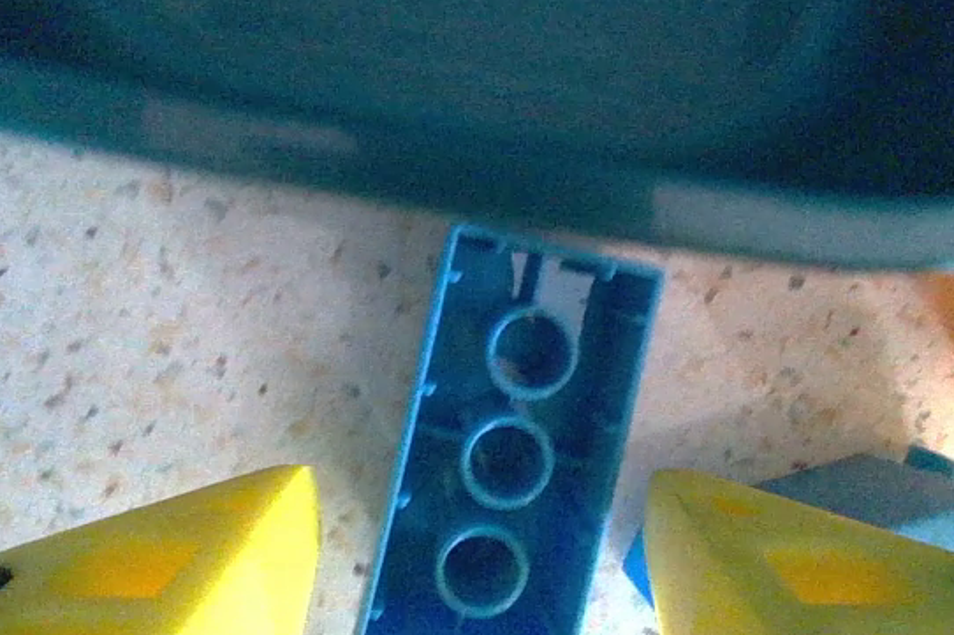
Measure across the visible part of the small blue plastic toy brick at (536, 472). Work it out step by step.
Actual size ≈ 3.1 cm
Endpoints: (404, 441), (613, 490)
Size in pixels = sqrt((613 - 404)^2 + (490 - 441)^2) = 215 px
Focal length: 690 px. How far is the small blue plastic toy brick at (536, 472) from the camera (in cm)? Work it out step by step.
Distance = focal length * actual size / size in pixels = 690 * 3.1 / 215 = 9.9 cm
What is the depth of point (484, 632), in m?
0.100
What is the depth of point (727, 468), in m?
0.122
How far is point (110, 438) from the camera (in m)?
0.114
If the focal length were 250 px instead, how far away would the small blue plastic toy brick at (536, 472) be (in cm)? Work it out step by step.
Distance = focal length * actual size / size in pixels = 250 * 3.1 / 215 = 3.6 cm
